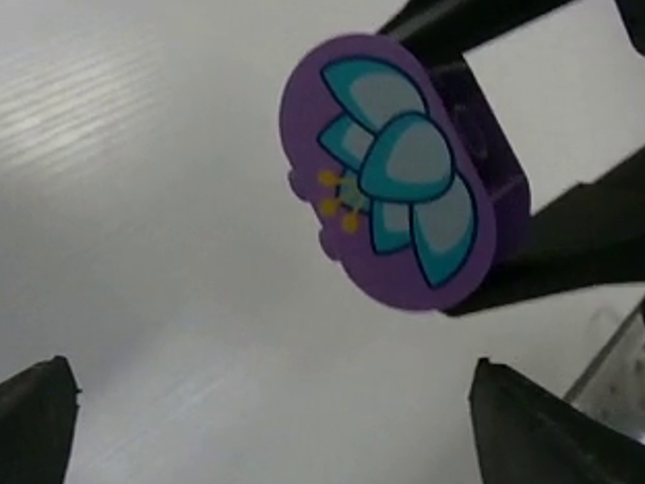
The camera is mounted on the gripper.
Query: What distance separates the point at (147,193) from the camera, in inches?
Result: 15.4 in
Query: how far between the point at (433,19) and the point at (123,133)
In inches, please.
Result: 9.6 in
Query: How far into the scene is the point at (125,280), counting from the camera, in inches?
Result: 14.9 in
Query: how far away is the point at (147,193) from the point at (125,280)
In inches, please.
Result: 1.7 in
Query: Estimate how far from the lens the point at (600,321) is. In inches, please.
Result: 25.4 in
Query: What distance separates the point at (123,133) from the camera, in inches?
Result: 15.1 in
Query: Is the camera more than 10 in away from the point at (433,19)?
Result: Nope
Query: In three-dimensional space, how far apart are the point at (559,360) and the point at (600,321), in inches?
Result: 2.6 in
